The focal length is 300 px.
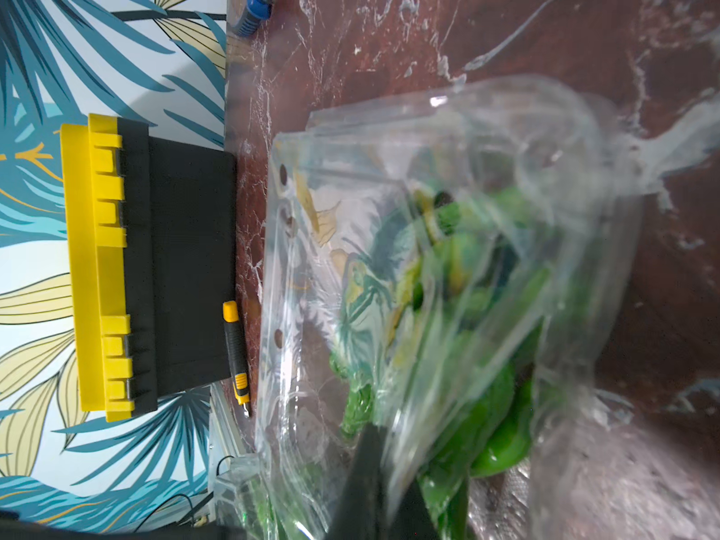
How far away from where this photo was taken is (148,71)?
0.500m

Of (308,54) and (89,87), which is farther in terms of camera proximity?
(89,87)

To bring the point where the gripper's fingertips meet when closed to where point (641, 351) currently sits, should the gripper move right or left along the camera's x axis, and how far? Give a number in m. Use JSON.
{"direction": "right", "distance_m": 0.079}

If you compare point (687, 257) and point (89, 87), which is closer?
point (687, 257)

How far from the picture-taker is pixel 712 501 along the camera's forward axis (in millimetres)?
76

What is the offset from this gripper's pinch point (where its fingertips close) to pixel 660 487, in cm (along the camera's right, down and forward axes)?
(8.2, 1.1, -1.1)

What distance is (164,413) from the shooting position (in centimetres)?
64.5

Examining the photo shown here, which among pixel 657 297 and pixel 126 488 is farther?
pixel 126 488

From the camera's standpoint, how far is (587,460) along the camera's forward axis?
0.100 meters

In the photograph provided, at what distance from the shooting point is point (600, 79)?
92mm

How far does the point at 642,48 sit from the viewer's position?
8.3cm

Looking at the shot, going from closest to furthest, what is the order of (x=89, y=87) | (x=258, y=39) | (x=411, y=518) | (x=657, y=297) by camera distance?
(x=411, y=518)
(x=657, y=297)
(x=258, y=39)
(x=89, y=87)

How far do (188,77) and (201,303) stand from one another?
36.3 cm

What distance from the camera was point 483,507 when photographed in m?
0.135

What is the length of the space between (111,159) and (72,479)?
573mm

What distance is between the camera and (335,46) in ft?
0.725

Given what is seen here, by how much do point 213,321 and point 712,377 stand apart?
0.501 meters

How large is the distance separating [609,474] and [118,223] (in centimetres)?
47.3

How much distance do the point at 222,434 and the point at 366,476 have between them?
24.92 inches

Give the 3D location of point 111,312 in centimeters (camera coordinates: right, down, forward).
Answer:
(-30.0, 4.8, 38.8)

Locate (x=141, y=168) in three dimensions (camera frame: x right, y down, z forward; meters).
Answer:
(-0.262, -0.114, 0.381)

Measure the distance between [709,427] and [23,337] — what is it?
2.447 feet

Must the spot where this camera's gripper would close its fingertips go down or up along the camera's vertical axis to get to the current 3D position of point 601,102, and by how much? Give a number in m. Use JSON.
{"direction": "up", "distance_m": 0.099}

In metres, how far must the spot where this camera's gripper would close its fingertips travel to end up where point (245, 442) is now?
0.451

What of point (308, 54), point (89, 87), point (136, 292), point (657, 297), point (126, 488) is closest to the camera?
point (657, 297)

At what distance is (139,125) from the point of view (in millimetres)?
374

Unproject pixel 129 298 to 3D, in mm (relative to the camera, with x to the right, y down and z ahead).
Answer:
(-284, 32, 395)
